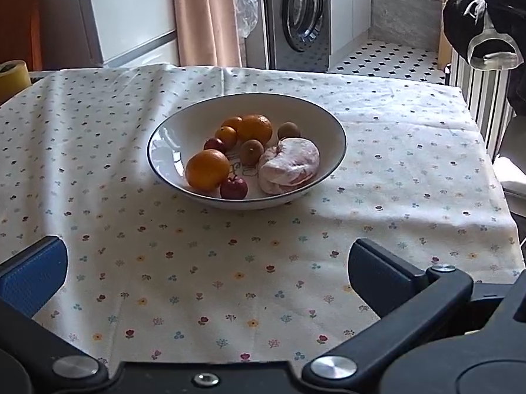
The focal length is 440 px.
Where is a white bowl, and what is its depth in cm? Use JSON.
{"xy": [181, 135], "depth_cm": 50.9}
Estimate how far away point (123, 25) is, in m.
1.302
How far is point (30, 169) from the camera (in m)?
0.518
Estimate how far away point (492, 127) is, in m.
1.185
